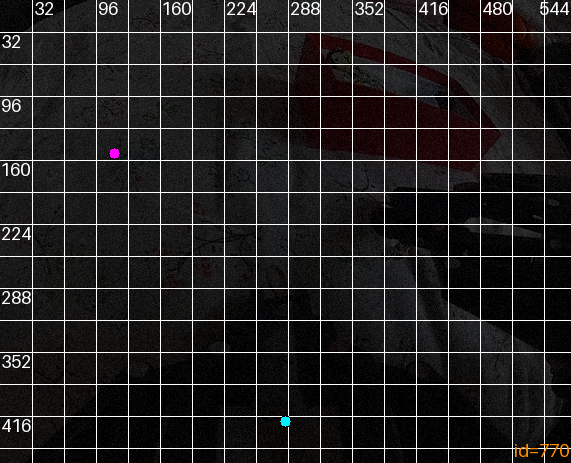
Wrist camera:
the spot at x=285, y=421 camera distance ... 96mm
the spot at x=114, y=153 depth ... 142mm
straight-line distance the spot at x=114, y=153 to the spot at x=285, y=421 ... 182mm
